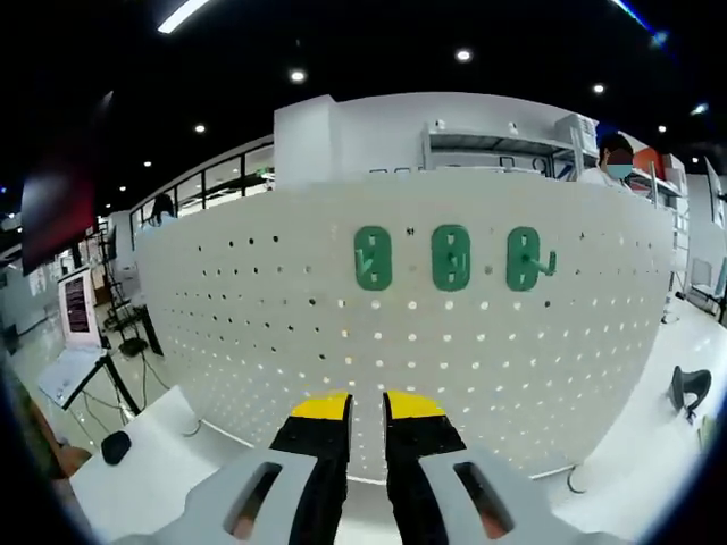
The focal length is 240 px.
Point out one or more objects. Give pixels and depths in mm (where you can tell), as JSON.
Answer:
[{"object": "tripod", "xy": [122, 383]}, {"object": "white perforated mounting plate", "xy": [284, 329], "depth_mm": 199}]

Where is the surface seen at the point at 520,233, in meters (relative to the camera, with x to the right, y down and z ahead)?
(0.100, -0.031, 0.132)

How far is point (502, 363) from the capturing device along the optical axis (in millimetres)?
160

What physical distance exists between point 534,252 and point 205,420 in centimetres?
56.1

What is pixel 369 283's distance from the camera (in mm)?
167

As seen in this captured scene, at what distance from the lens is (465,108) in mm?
1966

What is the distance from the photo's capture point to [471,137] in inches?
65.33

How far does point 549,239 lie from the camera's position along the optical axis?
5.00 inches

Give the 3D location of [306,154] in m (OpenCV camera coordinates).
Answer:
(-0.643, -1.324, 2.224)

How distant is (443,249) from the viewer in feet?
0.486

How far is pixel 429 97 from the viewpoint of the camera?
79.30 inches

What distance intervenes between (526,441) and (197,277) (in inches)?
16.01

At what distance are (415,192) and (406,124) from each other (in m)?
2.615

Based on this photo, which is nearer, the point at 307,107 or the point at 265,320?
the point at 265,320

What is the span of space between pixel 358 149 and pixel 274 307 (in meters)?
2.588

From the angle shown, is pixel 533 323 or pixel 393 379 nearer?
pixel 533 323

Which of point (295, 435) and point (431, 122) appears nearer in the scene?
point (295, 435)

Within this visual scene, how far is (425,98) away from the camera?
2027mm
